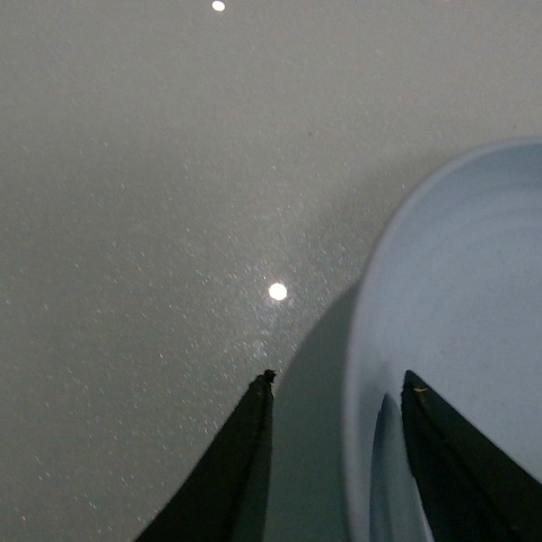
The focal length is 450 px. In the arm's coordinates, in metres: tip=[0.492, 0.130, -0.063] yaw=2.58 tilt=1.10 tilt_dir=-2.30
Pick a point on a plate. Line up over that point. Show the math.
Plate: at (510, 339)
Where the gripper would land: (322, 372)
Gap right in the image ≈ 0.063 m
Gap up in the image ≈ 0.018 m
Image right, in the arm's axes = (cos(yaw), sin(yaw)) = (cos(2.58), sin(2.58)) = (-0.846, 0.533)
Image up, in the arm's axes = (-sin(yaw), cos(yaw)) = (-0.533, -0.846)
Move = gap right × image right + gap up × image up = 0.063 × (-0.846, 0.533) + 0.018 × (-0.533, -0.846) = (-0.063, 0.018) m
New position = tip + move = (0.492, 0.130) + (-0.063, 0.018) = (0.429, 0.148) m
Distance to move = √((-0.063)² + 0.018²) = 0.066 m
Already lined up (within 0.02 m)? 0.066 ≥ 0.02, so no
